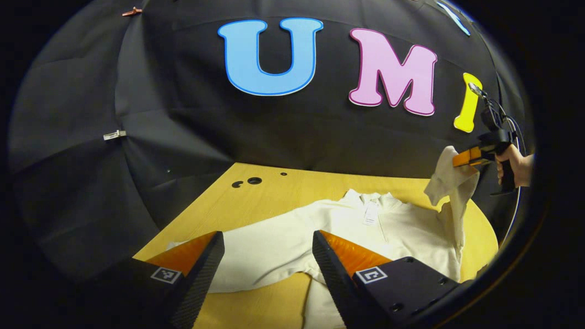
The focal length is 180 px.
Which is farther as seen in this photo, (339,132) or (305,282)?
(339,132)

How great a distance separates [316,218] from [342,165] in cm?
29.4

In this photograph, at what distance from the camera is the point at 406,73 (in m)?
0.412

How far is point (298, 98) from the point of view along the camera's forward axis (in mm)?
519

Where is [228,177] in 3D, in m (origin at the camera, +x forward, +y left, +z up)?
(0.643, 0.244, -0.061)

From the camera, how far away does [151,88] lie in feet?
1.497

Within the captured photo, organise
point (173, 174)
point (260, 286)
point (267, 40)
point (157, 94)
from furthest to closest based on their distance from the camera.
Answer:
point (173, 174), point (157, 94), point (267, 40), point (260, 286)

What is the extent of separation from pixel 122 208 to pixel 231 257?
1.744 feet

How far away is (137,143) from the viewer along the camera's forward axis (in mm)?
475

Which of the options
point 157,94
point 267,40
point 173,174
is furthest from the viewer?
point 173,174

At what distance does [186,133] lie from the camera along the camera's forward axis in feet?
1.985

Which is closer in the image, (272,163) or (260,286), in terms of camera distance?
(260,286)

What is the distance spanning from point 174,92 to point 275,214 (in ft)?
2.040

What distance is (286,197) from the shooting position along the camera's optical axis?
548 mm

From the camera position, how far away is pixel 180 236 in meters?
0.337

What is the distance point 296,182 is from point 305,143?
16.2 centimetres

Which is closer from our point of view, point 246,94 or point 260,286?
point 260,286

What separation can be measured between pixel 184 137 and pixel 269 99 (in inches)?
15.36

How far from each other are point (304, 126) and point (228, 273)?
52.6 centimetres

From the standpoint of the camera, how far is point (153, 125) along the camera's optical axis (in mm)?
513

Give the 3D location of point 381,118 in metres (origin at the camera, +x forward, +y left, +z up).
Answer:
(0.526, -0.307, 0.170)

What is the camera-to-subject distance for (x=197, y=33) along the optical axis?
37.8 centimetres

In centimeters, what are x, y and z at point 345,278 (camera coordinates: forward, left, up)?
(7.9, -3.4, -7.5)
